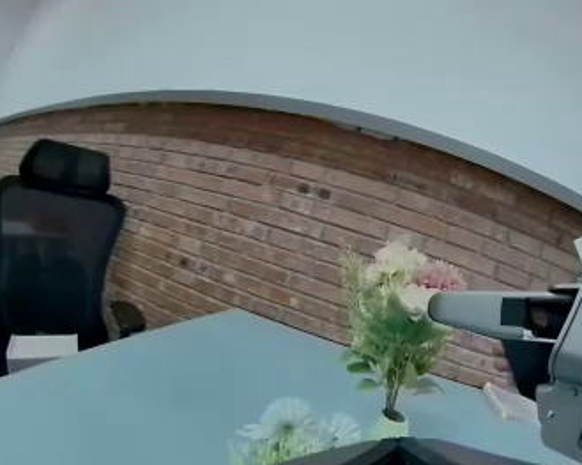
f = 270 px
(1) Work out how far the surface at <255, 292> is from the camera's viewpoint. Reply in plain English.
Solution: Maybe 93.0 centimeters.
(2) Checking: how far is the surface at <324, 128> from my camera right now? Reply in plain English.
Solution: Roughly 91.8 centimeters from the viewpoint.
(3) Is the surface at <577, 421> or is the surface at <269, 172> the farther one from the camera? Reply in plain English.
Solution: That's the surface at <269, 172>.
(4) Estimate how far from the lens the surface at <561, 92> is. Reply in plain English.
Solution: Around 52.2 centimeters.
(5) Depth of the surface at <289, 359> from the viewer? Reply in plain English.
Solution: 61.9 centimeters.
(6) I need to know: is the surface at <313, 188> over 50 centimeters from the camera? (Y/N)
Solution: Y
